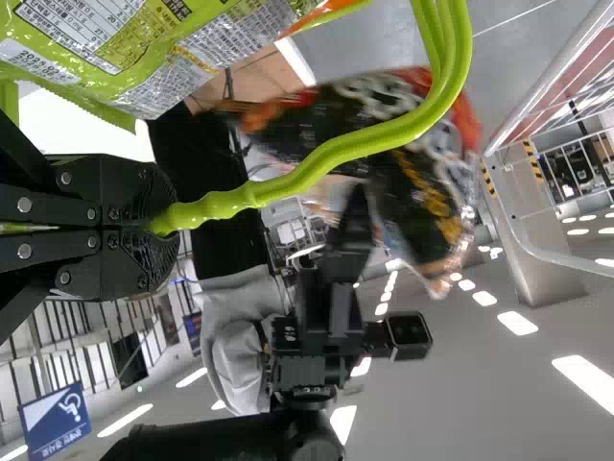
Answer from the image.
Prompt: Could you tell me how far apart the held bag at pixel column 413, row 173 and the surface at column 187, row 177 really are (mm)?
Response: 1322 mm

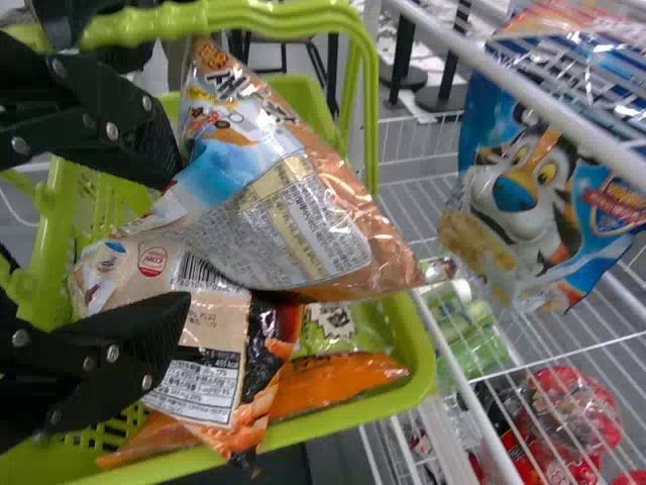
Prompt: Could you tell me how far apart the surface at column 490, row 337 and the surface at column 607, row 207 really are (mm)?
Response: 386 mm

